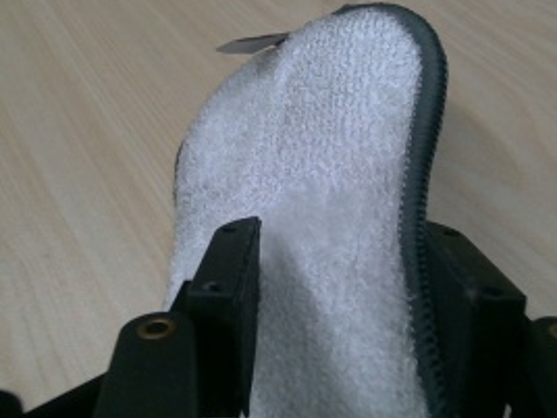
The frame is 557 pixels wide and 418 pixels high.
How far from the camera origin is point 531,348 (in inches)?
2.46

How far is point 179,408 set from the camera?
5.2 cm

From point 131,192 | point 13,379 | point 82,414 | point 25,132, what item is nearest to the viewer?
point 82,414

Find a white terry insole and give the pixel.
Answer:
(319, 167)

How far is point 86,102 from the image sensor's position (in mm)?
195

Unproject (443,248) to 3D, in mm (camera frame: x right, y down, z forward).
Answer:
(31, 7, 83)

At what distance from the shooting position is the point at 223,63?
0.193m

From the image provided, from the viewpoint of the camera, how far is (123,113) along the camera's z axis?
18.9cm

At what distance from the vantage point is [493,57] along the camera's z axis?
0.174 m

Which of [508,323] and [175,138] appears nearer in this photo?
[508,323]

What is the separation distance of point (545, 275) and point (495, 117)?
0.198 feet

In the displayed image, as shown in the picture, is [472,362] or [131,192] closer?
[472,362]

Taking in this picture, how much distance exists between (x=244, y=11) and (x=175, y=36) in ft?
0.108

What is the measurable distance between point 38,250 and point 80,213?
0.064 feet

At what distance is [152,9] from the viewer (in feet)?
0.706

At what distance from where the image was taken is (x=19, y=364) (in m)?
0.146

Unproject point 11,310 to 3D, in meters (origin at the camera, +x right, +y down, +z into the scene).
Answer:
(-0.092, 0.035, 0.156)

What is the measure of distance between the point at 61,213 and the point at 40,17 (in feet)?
0.375
